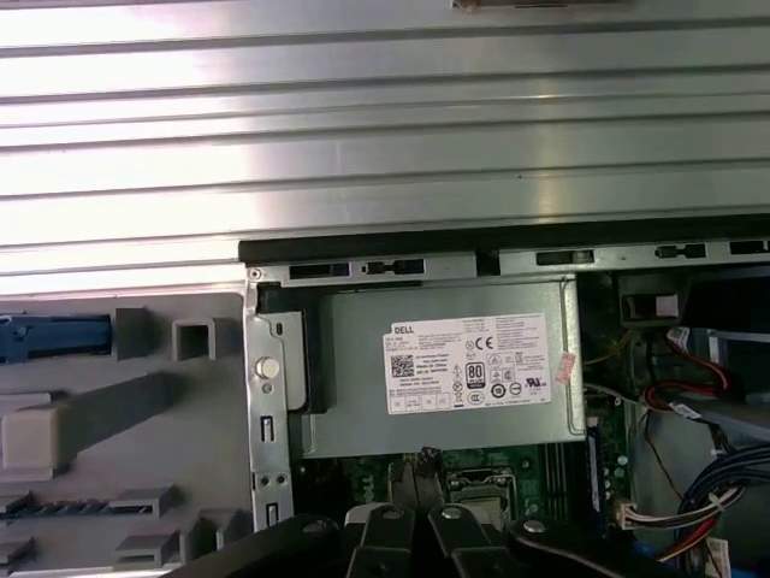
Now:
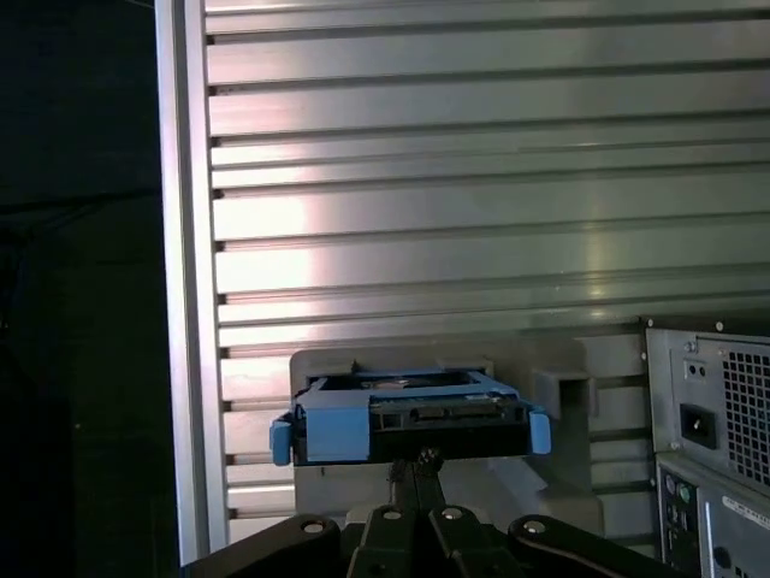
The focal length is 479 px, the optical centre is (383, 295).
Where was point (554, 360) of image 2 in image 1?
[214, 313]
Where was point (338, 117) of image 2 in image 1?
[20, 85]
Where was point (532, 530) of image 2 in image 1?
on the gripper
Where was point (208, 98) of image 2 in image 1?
out of view
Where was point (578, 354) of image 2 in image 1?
[238, 307]
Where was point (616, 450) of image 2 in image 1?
hidden
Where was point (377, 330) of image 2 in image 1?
[52, 284]
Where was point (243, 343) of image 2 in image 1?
out of view
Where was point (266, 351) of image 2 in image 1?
out of view
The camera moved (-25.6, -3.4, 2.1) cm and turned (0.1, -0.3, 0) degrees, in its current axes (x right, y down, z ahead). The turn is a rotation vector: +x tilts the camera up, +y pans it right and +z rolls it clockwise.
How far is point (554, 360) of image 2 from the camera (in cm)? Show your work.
In image 1: (214, 313)
Lens distortion: small
Without the rotation = (214, 313) rotated by (-0.1, 0.3, 0) degrees = (217, 314)
Disparity in x = 217 - 554 = -337 px
Pixels from centre = 217 - 383 = -166 px
Depth = (focal length * move right - pixels from centre * move ahead) / disparity = (479 * (-25.6) - (-166) * 2.1) / (-337) = (-12262.4 - (-348.6)) / (-337) = -11913.8 / (-337) = 35.4 cm
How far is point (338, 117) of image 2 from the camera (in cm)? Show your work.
In image 1: (20, 85)
Lens distortion: small
Without the rotation = (20, 85) rotated by (-0.1, 0.3, 0) degrees = (24, 87)
Disparity in x = 24 - 338 = -314 px
Pixels from centre = 24 - 383 = -359 px
Depth = (focal length * move right - pixels from centre * move ahead) / disparity = (479 * (-25.6) - (-359) * 2.1) / (-314) = (-12262.4 - (-753.9)) / (-314) = -11508.5 / (-314) = 36.7 cm
